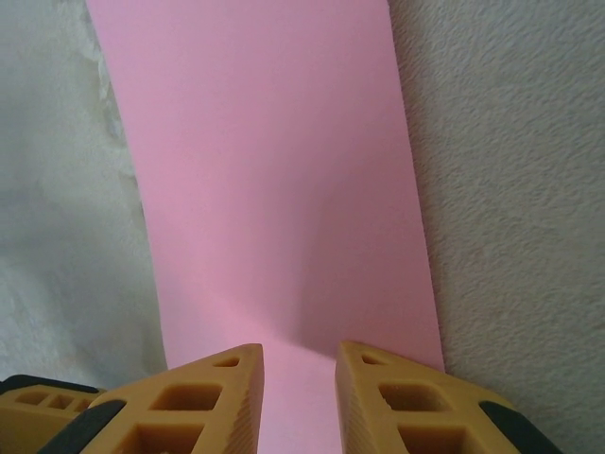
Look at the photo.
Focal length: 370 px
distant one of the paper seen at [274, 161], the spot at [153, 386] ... paper seen at [274, 161]
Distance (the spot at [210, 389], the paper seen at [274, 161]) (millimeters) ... 52
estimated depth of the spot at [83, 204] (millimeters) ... 158
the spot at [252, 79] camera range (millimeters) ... 87
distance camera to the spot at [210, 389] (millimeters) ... 71
